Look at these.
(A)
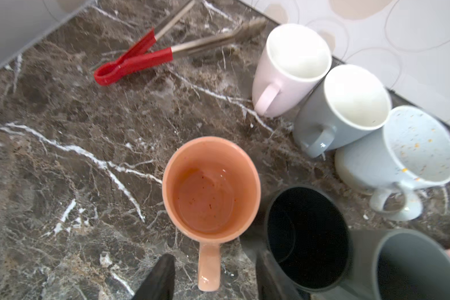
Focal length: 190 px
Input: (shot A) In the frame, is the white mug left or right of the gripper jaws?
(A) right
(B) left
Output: (A)
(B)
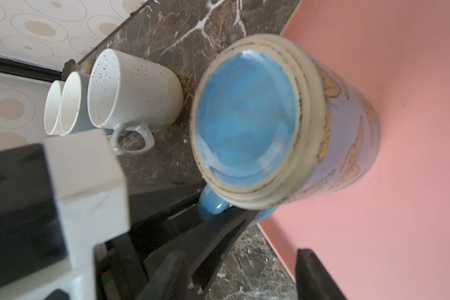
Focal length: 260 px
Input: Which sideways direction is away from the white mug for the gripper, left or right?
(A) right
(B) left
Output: (A)
